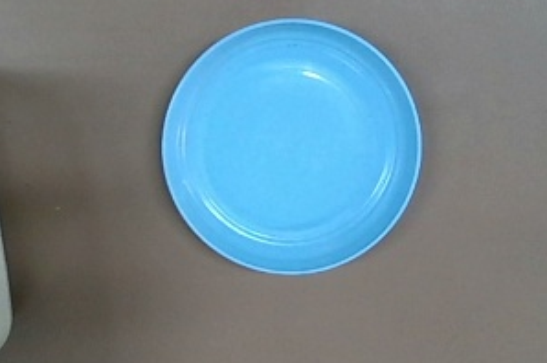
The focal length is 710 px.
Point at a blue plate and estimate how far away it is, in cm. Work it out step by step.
Location: (290, 136)
Edge pixels: (162, 147), (421, 147)
Size in pixels = 421 − 162 = 259 px
Actual size ≈ 19.9 cm
Depth = focal length × actual size / size in pixels = 710 × 19.9 / 259 = 54.6 cm
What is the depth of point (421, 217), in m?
0.575
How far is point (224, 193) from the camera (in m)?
0.565
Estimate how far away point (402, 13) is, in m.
0.551
